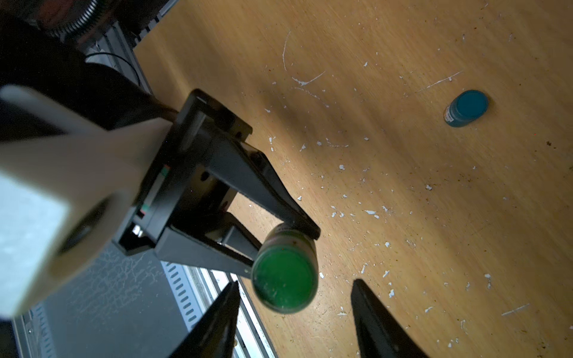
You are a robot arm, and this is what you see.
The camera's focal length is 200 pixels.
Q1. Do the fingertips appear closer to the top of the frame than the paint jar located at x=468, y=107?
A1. no

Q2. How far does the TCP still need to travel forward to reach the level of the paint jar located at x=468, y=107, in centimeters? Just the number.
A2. 18.3

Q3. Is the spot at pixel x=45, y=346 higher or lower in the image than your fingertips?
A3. lower

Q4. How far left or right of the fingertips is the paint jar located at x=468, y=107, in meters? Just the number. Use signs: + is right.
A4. +0.207

